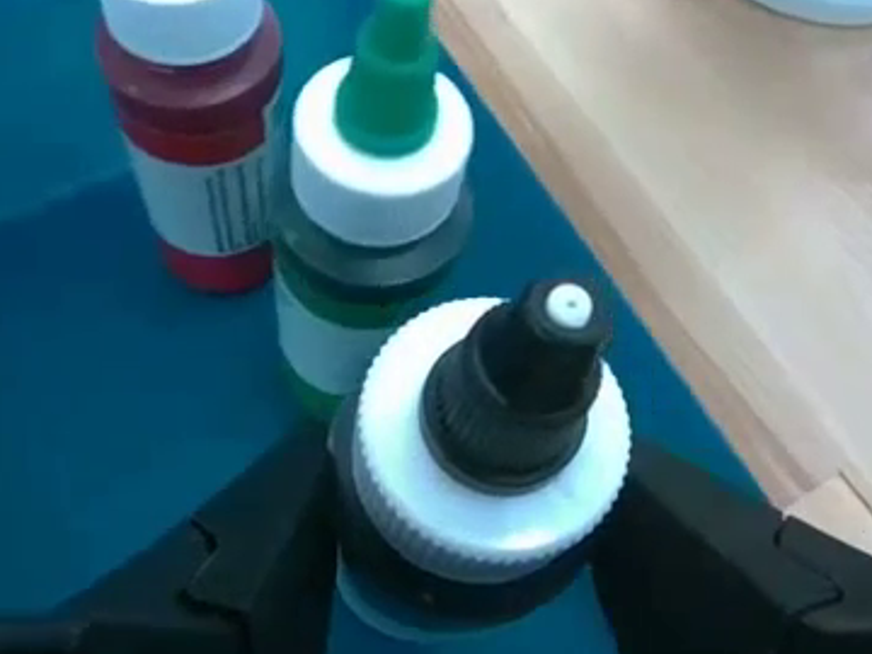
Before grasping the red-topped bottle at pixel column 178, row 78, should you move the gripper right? no
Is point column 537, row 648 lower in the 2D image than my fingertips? Yes.
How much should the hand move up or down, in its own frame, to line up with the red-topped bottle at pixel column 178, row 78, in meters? The up/down move of the end effector in its own frame that lines it up with the red-topped bottle at pixel column 178, row 78 is 0.046 meters up.
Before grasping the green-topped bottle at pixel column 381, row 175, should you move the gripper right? no
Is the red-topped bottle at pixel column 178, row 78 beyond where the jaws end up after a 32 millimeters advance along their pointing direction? yes
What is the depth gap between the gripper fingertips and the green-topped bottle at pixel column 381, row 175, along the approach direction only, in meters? It's 0.015 meters.
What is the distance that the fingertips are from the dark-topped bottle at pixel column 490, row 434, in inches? Approximately 1.4 inches.
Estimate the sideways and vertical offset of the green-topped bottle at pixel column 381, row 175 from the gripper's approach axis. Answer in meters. The gripper should go 0.011 meters left and 0.035 meters up.
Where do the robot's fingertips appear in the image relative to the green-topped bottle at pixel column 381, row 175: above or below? In the image, the robot's fingertips are below the green-topped bottle at pixel column 381, row 175.
